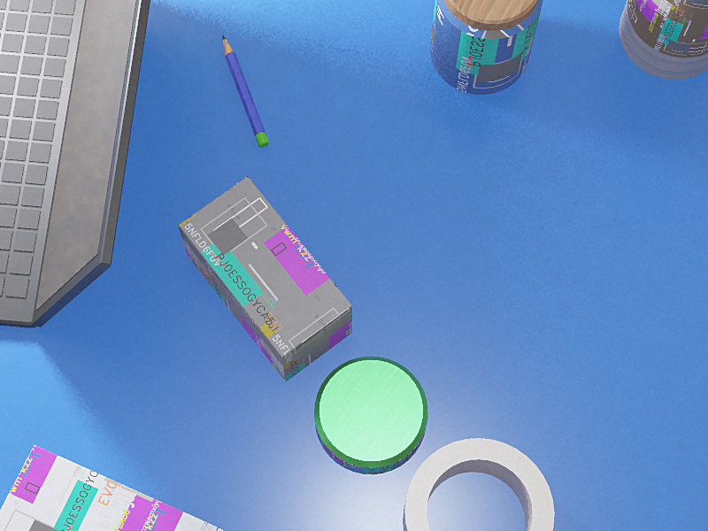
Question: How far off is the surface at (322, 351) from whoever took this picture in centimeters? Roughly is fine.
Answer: around 115 centimeters

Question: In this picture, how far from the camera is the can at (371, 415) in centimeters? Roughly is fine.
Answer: around 111 centimeters

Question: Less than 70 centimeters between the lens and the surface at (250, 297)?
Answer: no

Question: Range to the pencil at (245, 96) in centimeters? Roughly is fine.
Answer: around 122 centimeters

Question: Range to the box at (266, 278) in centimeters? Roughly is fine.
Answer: around 110 centimeters

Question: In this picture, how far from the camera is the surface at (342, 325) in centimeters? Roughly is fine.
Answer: around 112 centimeters

